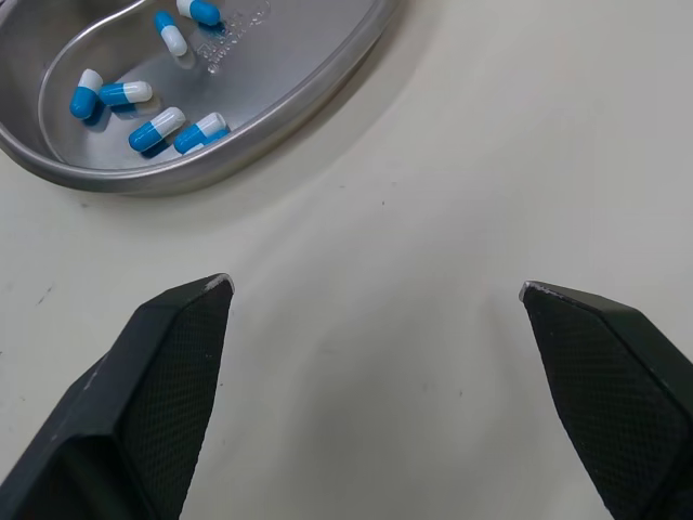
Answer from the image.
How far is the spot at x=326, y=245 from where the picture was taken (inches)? ~5.5 inches
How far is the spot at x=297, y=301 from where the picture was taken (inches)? ~5.2 inches
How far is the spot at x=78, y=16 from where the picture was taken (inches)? ~6.7 inches
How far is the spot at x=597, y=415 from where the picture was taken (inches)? ~2.9 inches
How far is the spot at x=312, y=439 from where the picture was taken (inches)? ~4.6 inches
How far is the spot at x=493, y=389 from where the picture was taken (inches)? ~4.6 inches
